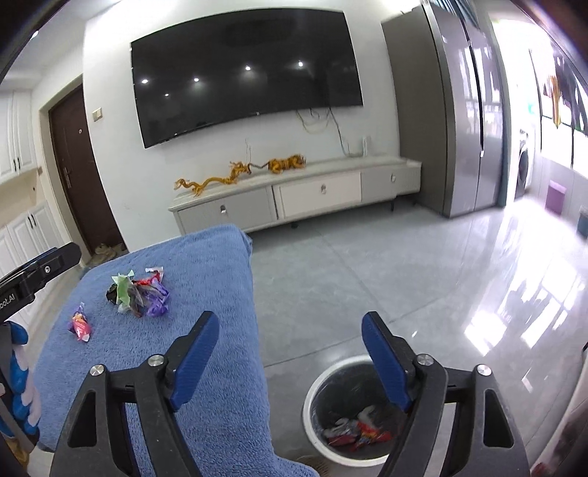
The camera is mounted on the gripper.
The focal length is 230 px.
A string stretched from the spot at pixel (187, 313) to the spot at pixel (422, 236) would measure 1390 millimetres.
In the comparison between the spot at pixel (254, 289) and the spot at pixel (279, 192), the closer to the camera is the spot at pixel (254, 289).
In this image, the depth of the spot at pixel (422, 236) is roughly 1266 millimetres.
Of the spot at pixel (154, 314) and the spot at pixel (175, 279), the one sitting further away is the spot at pixel (175, 279).
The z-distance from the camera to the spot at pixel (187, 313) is 343 millimetres.
